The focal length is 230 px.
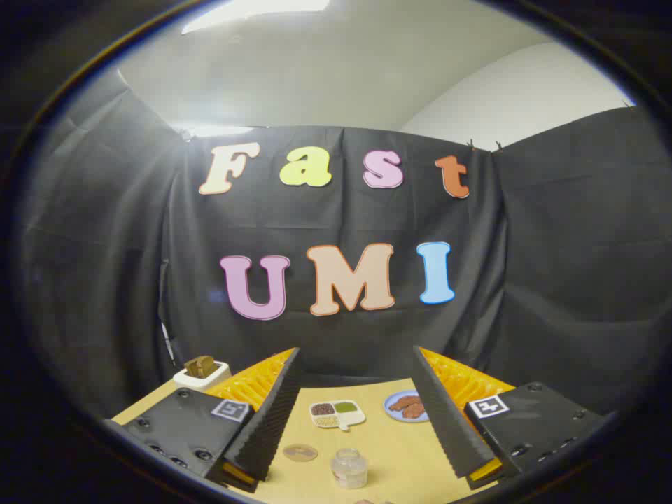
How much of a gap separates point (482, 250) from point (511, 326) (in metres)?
0.430

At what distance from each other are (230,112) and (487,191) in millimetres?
2214

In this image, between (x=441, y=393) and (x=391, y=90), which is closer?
(x=441, y=393)

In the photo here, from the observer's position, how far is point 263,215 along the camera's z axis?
3.194ft

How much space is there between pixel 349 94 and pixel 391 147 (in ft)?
3.465

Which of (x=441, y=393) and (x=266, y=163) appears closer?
(x=441, y=393)

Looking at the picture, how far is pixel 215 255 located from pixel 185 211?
13.75 inches

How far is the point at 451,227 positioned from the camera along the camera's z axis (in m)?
0.958

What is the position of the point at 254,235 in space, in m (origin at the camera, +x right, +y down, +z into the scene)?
(-0.358, -0.084, 0.961)

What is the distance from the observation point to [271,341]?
0.883 m

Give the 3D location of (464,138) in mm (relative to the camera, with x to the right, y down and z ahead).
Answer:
(835, -909, 1194)

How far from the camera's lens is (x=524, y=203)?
0.777m

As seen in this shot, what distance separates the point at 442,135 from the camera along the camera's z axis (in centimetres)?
141.5

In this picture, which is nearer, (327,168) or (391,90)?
(327,168)

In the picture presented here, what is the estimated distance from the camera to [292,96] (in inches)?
59.14

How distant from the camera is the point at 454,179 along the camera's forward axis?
100.2 cm

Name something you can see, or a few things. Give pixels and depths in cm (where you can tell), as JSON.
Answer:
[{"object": "round brownish coaster", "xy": [299, 452]}, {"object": "white box", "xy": [201, 383], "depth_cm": 46.2}, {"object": "white divided dish", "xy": [337, 414], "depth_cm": 51.9}, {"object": "small clear cup", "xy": [348, 468]}, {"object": "wooden table", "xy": [400, 447]}, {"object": "blue plate", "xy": [392, 414], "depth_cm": 48.9}]

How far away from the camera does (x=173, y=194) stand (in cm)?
97.6
